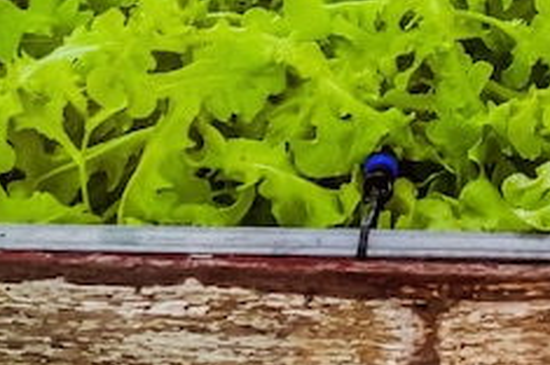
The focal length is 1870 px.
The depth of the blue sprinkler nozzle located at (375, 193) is 1312mm.
